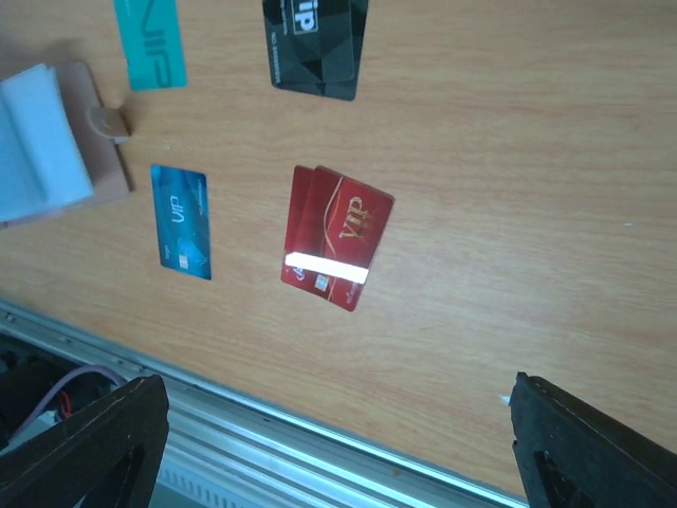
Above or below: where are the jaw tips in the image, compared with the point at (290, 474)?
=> above
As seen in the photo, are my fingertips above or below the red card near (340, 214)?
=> below
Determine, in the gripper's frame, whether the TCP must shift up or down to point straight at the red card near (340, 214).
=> down
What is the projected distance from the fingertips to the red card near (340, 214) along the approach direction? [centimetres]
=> 17.4 centimetres
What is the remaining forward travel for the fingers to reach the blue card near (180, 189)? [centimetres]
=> 22.7 centimetres
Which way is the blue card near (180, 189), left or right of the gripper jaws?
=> left
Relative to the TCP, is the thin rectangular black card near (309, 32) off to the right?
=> no
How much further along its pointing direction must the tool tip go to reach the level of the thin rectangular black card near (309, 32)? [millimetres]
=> 191 millimetres
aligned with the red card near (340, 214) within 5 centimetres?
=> yes
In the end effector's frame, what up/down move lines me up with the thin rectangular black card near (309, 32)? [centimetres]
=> up: 8.1 centimetres
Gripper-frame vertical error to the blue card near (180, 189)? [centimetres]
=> down: 2.2 centimetres
